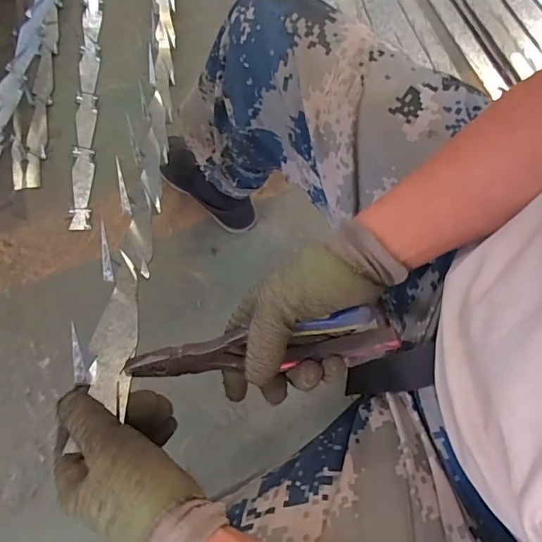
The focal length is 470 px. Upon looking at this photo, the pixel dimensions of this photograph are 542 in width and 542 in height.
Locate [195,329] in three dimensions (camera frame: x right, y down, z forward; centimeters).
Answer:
(-14.7, 11.4, 90.6)

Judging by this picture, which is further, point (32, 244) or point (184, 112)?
point (32, 244)

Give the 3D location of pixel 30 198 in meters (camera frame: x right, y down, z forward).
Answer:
(-0.484, -0.147, 0.943)

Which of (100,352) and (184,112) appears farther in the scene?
(184,112)

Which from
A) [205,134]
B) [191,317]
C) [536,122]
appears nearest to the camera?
[536,122]

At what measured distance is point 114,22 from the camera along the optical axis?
3.626 feet

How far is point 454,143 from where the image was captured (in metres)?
0.34

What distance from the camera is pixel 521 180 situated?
1.032 feet

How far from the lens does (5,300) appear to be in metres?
0.89

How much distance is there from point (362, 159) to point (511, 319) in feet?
0.79

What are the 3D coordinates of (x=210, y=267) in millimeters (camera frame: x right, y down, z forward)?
(-121, -8, 930)

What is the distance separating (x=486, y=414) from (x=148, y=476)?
0.729ft

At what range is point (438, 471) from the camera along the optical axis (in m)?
0.38

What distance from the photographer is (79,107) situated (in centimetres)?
103.5

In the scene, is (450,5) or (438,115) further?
(450,5)

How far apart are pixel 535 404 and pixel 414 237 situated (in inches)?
5.59

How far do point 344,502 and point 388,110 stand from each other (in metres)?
0.35

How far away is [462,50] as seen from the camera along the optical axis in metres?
1.07

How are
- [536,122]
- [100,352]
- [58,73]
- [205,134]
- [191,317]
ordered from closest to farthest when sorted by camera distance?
[536,122]
[100,352]
[205,134]
[191,317]
[58,73]

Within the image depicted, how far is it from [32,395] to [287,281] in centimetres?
69.4

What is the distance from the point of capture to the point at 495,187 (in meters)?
0.32

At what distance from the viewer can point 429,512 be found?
362mm

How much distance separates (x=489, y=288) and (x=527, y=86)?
0.14m
